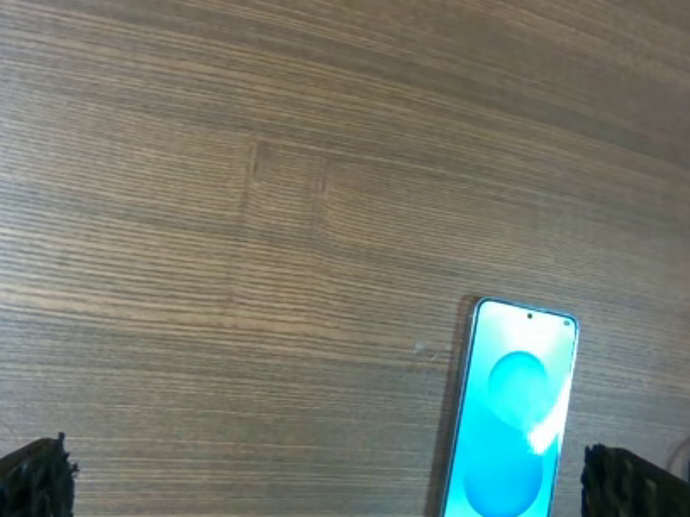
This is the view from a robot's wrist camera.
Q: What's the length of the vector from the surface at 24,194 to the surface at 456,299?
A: Approximately 221 millimeters.
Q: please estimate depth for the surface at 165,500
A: Depth: 251 millimeters.
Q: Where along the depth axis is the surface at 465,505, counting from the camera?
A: 293 millimeters.
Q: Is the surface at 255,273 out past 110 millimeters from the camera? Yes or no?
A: Yes
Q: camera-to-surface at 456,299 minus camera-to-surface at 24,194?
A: 67 millimeters behind.
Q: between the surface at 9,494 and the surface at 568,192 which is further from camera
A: The farther one is the surface at 568,192.
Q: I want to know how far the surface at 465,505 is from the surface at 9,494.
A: It's about 264 millimeters.
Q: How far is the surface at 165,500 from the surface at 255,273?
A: Looks like 115 millimeters.
